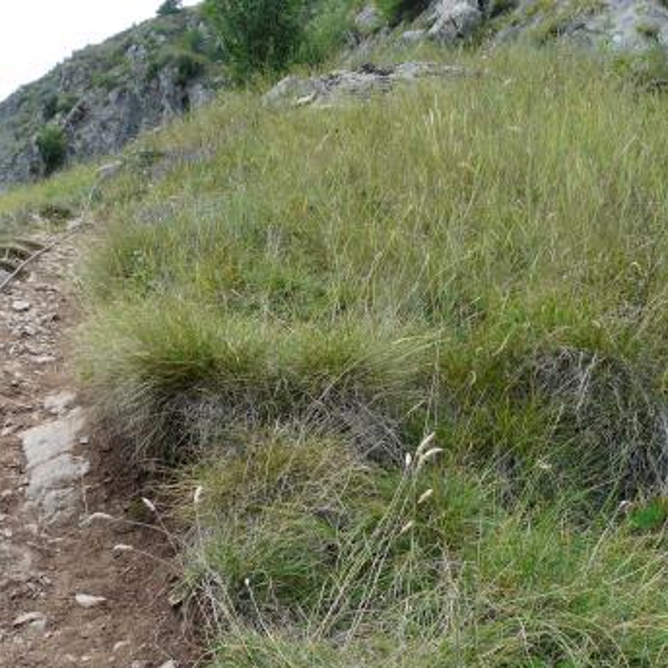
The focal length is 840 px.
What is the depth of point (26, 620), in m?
2.869
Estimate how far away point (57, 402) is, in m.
4.477
